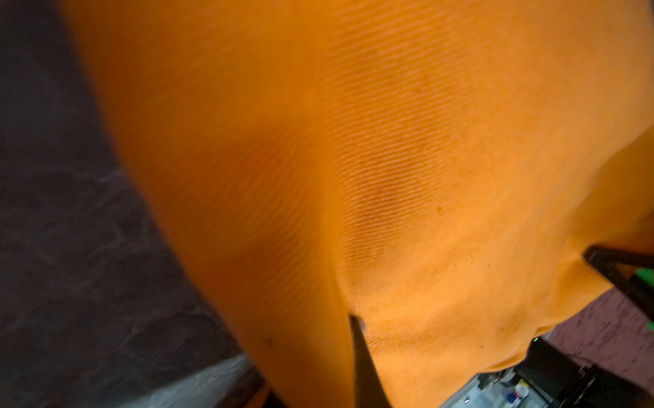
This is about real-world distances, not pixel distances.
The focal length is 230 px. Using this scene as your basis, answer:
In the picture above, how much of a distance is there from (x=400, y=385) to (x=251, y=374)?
0.086m

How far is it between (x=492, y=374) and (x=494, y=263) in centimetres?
6.7

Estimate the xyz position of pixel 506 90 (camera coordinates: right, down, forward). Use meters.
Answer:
(0.055, -0.032, 0.070)

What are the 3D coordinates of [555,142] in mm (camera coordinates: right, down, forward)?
(95, -23, 94)

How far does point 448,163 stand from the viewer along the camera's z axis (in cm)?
6.9

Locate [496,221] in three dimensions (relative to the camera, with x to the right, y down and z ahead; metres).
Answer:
(0.075, 0.008, 0.100)

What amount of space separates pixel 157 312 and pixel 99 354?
0.63 inches

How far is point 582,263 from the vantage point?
0.667 ft

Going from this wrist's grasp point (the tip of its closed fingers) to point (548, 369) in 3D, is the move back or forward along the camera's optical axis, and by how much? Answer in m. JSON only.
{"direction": "forward", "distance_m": 0.227}

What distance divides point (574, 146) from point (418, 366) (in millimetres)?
129

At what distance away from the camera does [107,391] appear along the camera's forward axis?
0.214 ft

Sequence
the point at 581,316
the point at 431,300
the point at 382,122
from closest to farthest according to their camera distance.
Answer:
the point at 382,122
the point at 431,300
the point at 581,316

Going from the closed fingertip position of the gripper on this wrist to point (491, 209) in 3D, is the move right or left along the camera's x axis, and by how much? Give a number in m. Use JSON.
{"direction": "right", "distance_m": 0.068}

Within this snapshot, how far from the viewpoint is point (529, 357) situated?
1.099 feet

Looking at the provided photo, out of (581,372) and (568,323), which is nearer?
(581,372)

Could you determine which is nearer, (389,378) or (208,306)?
(208,306)

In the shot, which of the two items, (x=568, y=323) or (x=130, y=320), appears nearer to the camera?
(x=130, y=320)

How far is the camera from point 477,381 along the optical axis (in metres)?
0.068

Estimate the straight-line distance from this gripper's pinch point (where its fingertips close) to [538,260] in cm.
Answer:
15.0

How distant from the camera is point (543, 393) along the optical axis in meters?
0.326

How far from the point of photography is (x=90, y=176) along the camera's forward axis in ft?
0.152

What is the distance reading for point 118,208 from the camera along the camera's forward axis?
0.051m

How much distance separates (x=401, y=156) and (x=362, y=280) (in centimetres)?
4.7

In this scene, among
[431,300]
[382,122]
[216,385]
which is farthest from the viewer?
[431,300]

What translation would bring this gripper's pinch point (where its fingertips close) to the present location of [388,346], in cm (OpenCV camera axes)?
(3.1, 1.5, 1.5)

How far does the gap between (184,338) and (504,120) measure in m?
0.121

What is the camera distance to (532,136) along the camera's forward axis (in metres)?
0.085
